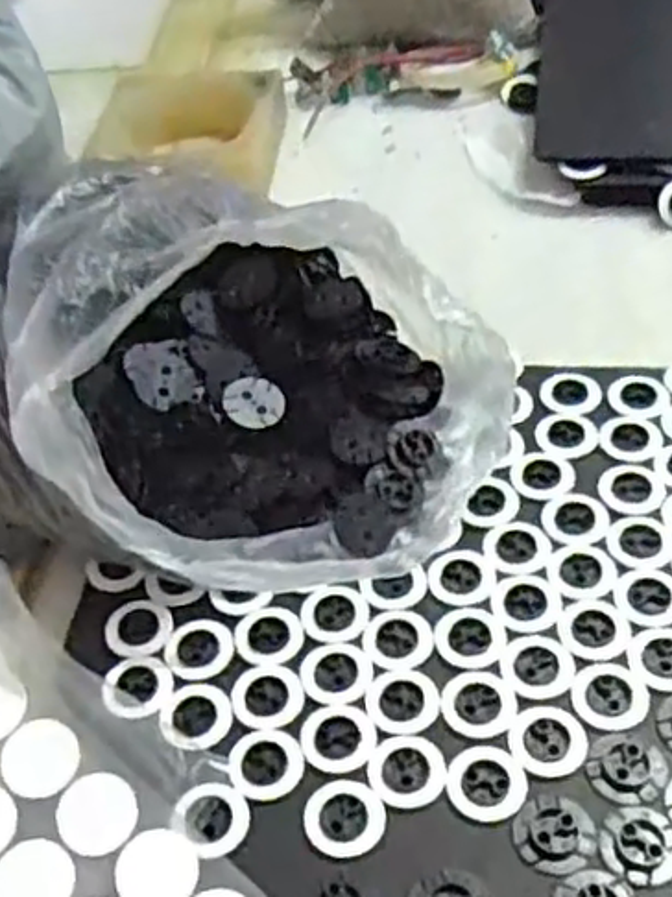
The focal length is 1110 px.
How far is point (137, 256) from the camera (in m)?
0.418
